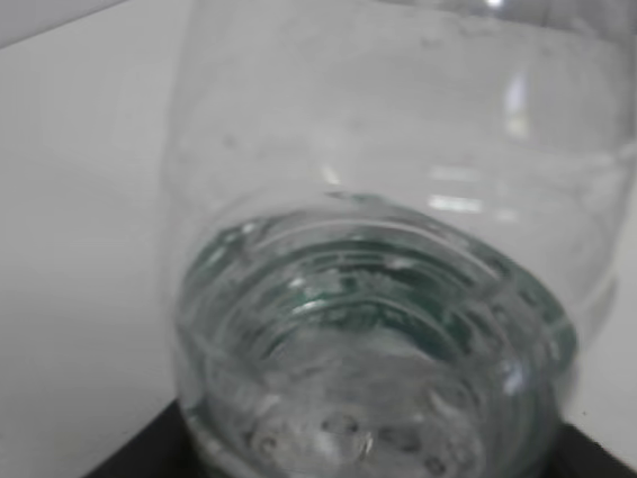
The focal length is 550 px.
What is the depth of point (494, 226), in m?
0.28
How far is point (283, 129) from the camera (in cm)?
34.9
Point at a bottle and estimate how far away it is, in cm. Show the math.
Location: (398, 225)
Opposite edges: (166, 269), (607, 269)
Size in the image = 607 − 166 = 441 px
Real size ≈ 20.0 cm
Distance from the camera = focal length × real size ÷ size in the image = 550 × 20.0 ÷ 441 = 24.9 cm
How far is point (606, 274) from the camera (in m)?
0.26
